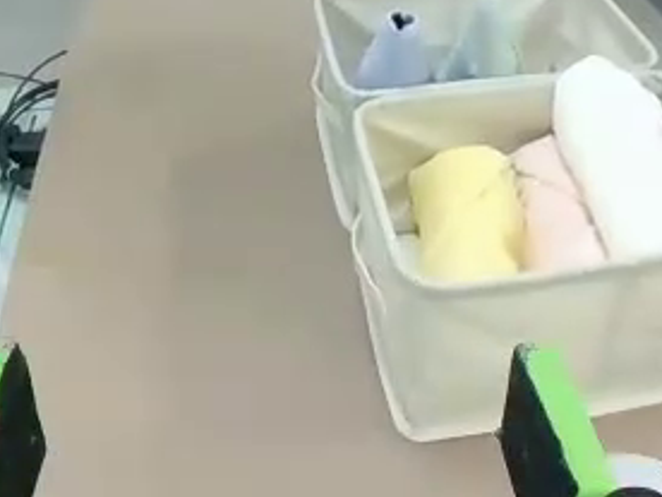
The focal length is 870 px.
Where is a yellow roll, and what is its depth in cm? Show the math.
Position in the image: (468, 210)
Endpoints: (417, 223), (519, 206)
Size in pixels = sqrt((519 - 417)^2 + (223 - 206)^2) = 103 px
Real size: about 8.1 cm
Distance = focal length * real size / size in pixels = 870 * 8.1 / 103 = 68.4 cm
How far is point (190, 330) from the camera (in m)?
0.679
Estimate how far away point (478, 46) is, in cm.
82.5
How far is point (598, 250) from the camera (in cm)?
58.9
